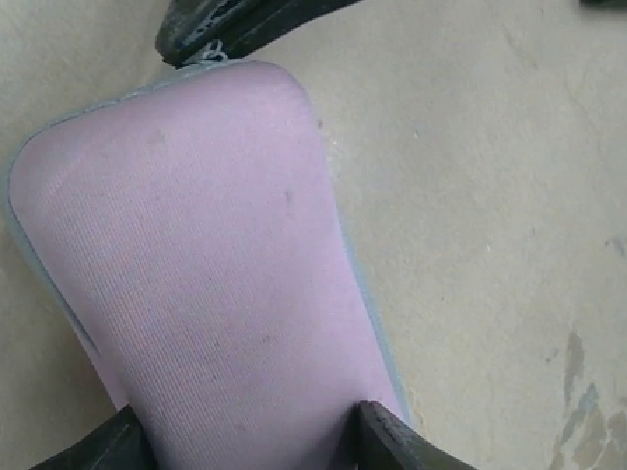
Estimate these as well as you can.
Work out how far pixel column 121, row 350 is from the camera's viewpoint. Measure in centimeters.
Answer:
11.5 cm
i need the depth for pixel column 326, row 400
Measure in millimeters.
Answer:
136 mm
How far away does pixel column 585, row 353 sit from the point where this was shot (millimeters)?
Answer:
291 mm
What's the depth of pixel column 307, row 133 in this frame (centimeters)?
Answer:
13.7 cm
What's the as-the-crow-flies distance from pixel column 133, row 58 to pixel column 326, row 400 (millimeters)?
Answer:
115 mm
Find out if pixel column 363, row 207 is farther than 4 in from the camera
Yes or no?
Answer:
yes
